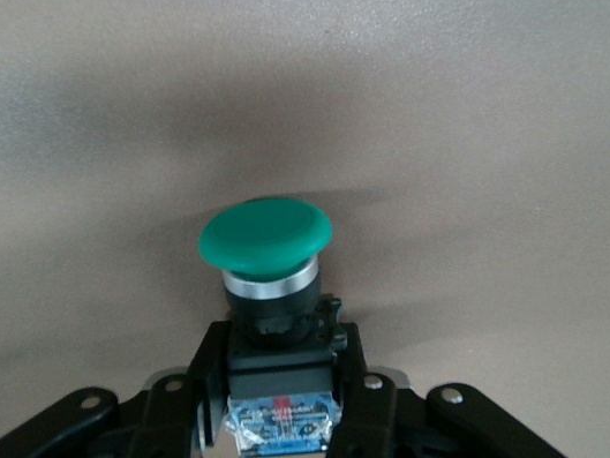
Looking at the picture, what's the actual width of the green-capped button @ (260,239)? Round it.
0.04 meters

